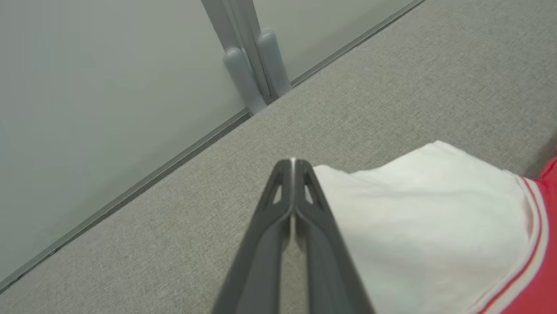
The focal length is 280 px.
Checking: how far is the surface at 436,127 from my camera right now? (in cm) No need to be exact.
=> 22cm.
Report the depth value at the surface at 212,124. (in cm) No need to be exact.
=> 60cm.
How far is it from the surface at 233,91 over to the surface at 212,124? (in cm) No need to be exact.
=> 9cm.
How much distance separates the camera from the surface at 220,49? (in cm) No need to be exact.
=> 48cm.
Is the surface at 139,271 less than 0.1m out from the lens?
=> No.
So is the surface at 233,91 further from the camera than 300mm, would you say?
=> Yes.
